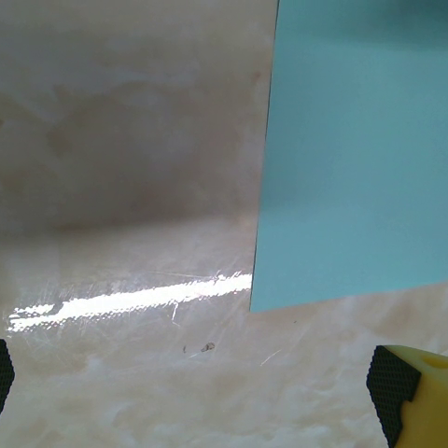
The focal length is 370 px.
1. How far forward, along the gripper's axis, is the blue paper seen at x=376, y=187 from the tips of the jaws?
0.079m
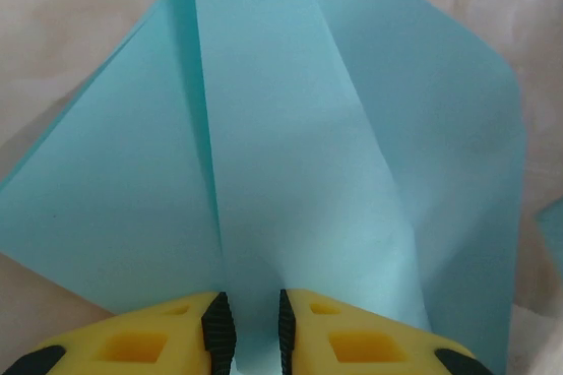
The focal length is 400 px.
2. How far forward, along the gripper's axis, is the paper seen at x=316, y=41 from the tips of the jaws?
0.025m
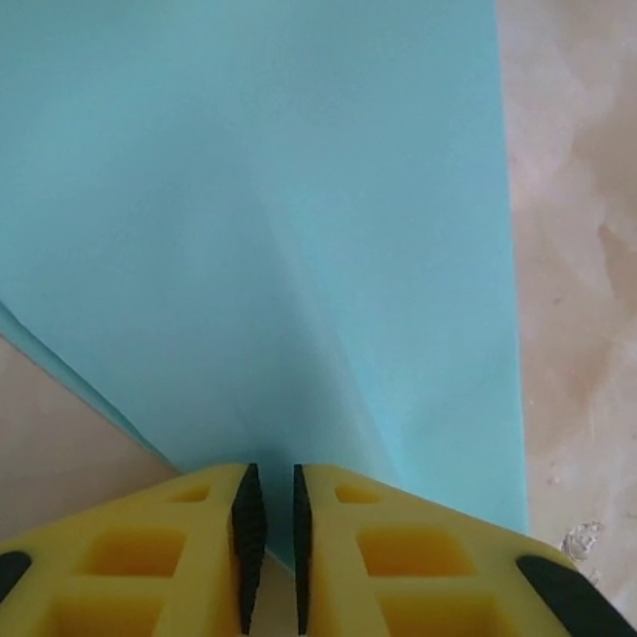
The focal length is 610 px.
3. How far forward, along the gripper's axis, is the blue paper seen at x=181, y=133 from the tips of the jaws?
0.023m
